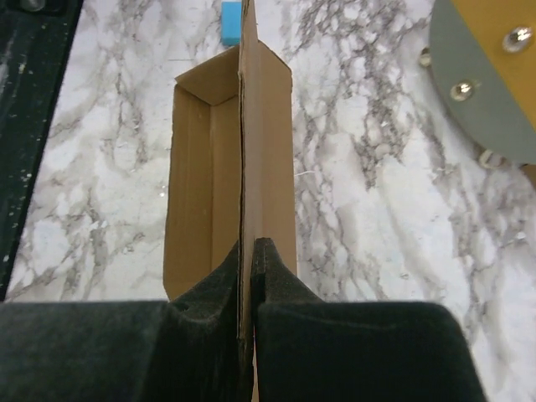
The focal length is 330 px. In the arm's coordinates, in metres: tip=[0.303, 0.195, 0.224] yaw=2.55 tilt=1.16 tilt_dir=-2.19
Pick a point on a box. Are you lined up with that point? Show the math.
Box: at (231, 172)
Spot straight below the gripper: (245, 273)
Gap right in the picture: about -0.016 m
Gap up in the picture: about 0.083 m
Picture right, in the arm's axes = (cos(yaw), sin(yaw)) = (cos(2.55), sin(2.55)) = (-0.830, 0.558)
Picture up, in the arm's axes = (-sin(yaw), cos(yaw)) = (-0.558, -0.830)
Move = gap right * picture right + gap up * picture up = -0.016 * (-0.830, 0.558) + 0.083 * (-0.558, -0.830) = (-0.033, -0.078) m
New position = tip + move = (0.303, 0.195) + (-0.033, -0.078) = (0.270, 0.117) m
Distance to move = sqrt((-0.033)^2 + (-0.078)^2) = 0.085 m
Lined up (within 0.02 m)? 0.085 >= 0.02, so no
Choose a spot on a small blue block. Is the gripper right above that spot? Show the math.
Small blue block: at (233, 12)
Spot straight below the gripper: (245, 273)
Gap right in the picture: about -0.021 m
Gap up in the picture: about 0.328 m
Picture right, in the arm's axes = (cos(yaw), sin(yaw)) = (cos(2.55), sin(2.55)) = (-0.830, 0.558)
Picture up, in the arm's axes = (-sin(yaw), cos(yaw)) = (-0.558, -0.830)
Move = gap right * picture right + gap up * picture up = -0.021 * (-0.830, 0.558) + 0.328 * (-0.558, -0.830) = (-0.166, -0.284) m
New position = tip + move = (0.303, 0.195) + (-0.166, -0.284) = (0.137, -0.089) m
Distance to move = sqrt((-0.166)^2 + (-0.284)^2) = 0.329 m
Lined up (within 0.02 m)? 0.329 >= 0.02, so no
